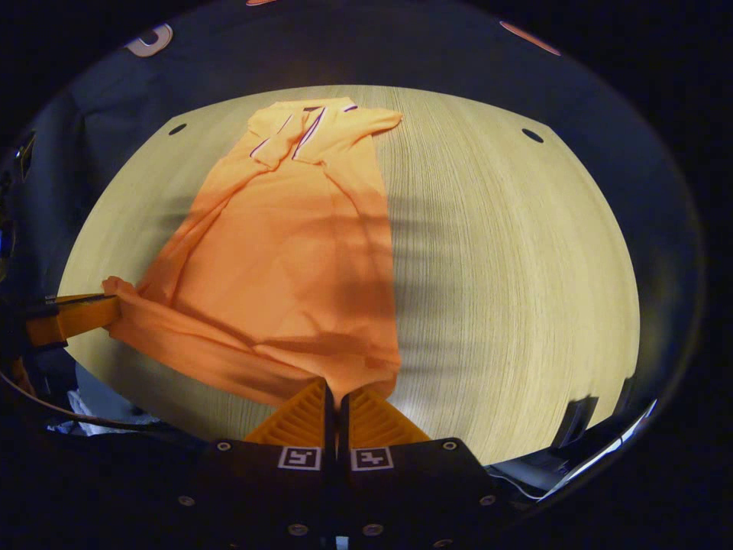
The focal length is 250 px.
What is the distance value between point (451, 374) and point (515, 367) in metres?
0.061

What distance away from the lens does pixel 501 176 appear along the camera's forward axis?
0.798ft

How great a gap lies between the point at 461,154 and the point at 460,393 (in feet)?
0.953

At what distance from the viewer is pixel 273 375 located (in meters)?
0.137

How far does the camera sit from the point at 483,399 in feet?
0.494

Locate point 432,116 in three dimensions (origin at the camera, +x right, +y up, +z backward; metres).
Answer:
(0.117, 0.286, -0.304)

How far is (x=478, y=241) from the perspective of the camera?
20.0 cm

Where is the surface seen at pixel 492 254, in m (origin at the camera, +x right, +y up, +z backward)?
(0.111, 0.020, -0.195)

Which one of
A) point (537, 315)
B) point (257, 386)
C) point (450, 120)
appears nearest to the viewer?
point (257, 386)

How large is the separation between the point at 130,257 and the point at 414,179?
0.333 metres

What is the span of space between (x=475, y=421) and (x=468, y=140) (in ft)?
1.201

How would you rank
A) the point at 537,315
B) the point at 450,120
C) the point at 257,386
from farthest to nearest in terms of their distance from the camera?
the point at 450,120
the point at 537,315
the point at 257,386

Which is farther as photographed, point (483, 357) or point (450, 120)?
point (450, 120)

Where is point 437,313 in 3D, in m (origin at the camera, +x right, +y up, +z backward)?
(0.053, -0.032, -0.175)

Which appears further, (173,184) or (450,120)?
(450,120)

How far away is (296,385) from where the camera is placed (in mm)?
136

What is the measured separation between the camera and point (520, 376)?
15.8cm

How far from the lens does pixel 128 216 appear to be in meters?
0.207

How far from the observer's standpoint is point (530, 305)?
0.593 ft

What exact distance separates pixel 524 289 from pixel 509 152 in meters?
0.248

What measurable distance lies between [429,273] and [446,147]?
204mm

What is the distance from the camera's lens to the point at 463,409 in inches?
5.76

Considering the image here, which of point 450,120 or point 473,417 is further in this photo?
point 450,120
